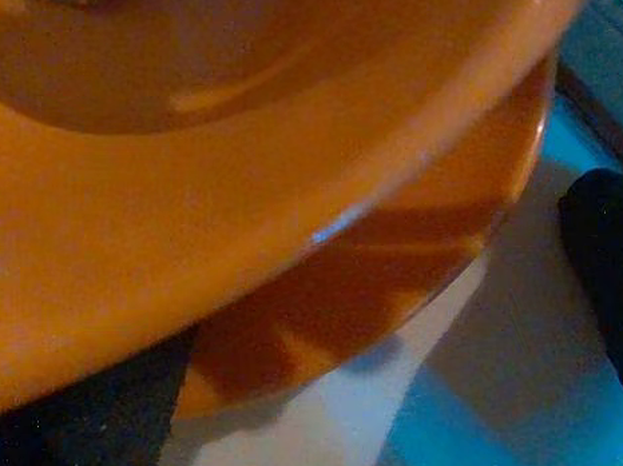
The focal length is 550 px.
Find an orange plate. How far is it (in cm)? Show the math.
Location: (336, 303)
Opposite edges: (179, 417), (539, 142)
Span in the image = √((539 - 179)² + (417 - 142)²) = 453 px
Real span ≈ 7.4 cm
Distance = focal length · real span / span in the image = 550 · 7.4 / 453 = 9.0 cm
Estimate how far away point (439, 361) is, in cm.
9.5
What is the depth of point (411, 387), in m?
0.09
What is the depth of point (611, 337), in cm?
8.3
